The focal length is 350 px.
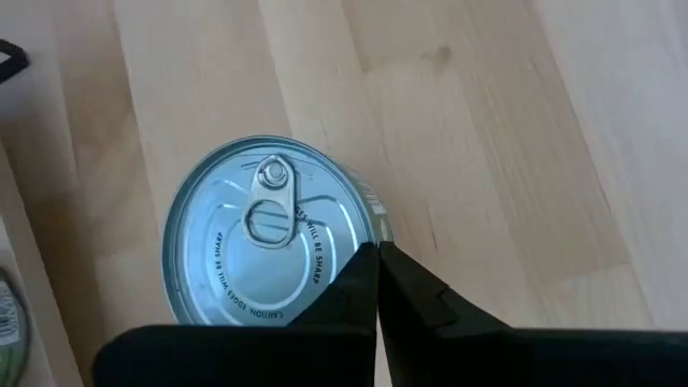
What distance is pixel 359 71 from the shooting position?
0.189m

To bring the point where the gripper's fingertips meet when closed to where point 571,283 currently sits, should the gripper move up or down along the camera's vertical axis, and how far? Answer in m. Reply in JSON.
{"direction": "down", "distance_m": 0.022}

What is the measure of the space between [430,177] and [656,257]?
0.107 meters

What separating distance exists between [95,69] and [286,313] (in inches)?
8.34

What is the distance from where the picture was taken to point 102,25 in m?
0.221

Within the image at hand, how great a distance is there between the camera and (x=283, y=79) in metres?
0.196

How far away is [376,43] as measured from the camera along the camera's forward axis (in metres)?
0.189

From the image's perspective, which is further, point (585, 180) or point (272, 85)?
point (272, 85)

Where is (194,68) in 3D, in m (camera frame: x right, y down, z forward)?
(-0.092, -0.076, 0.207)

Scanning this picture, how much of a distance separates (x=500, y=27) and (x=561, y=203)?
0.095m

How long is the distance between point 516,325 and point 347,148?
120mm

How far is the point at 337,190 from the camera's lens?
0.113m

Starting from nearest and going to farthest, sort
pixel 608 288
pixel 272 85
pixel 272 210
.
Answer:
pixel 272 210 < pixel 608 288 < pixel 272 85

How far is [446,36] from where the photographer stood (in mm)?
183

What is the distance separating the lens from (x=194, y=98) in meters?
0.205

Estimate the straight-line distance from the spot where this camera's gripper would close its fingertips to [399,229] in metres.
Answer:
0.071

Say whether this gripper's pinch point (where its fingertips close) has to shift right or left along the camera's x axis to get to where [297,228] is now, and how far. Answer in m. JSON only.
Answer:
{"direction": "left", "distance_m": 0.027}

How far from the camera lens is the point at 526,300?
16.5 centimetres

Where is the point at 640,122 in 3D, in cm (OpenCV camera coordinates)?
(13.9, -3.5, 16.3)

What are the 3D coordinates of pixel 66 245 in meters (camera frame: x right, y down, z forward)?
(-0.173, 0.030, 0.212)

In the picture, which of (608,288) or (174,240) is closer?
(174,240)

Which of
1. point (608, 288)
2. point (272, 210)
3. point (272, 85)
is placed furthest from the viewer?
point (272, 85)

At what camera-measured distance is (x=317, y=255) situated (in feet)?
0.372

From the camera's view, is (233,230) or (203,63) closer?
(233,230)

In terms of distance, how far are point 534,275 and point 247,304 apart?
0.434 feet

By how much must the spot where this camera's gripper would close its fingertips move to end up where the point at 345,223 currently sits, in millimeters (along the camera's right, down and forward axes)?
(-11, -10, 3)

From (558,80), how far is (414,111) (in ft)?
0.235
